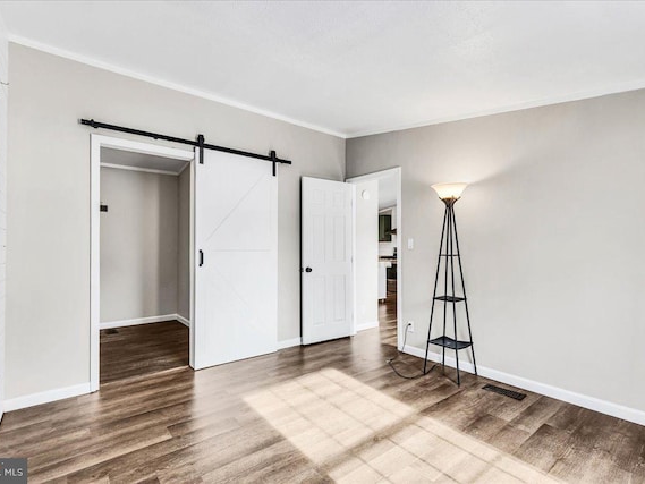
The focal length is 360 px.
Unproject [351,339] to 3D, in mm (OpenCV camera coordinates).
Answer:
(380, 1275, 4702)

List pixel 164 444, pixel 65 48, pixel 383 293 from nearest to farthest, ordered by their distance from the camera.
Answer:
pixel 164 444
pixel 65 48
pixel 383 293

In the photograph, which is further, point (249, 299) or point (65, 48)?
point (249, 299)

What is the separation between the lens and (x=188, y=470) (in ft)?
6.41

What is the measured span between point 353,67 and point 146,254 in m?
4.43

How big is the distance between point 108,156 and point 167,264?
6.18 ft

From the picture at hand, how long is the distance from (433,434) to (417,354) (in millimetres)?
1678

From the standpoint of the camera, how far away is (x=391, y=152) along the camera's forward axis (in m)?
4.34

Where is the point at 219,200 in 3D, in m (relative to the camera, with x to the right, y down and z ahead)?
(-1.07, -0.43, 3.66)

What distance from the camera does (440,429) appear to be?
2472mm

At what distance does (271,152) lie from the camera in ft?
13.4

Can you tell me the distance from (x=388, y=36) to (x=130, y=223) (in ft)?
15.6

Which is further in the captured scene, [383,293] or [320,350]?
[383,293]

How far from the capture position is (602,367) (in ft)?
9.39

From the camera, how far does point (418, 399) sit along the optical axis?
2932mm

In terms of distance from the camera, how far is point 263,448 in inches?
86.5

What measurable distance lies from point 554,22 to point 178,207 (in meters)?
5.39

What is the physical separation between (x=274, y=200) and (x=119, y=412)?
8.17 feet

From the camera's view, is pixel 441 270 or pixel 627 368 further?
pixel 441 270

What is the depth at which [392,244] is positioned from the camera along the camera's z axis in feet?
39.4

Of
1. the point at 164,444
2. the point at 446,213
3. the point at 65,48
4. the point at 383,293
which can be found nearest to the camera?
the point at 164,444

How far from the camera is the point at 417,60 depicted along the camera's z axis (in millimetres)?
2736

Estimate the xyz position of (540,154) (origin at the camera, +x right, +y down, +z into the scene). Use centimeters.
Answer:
(189, -76, 319)
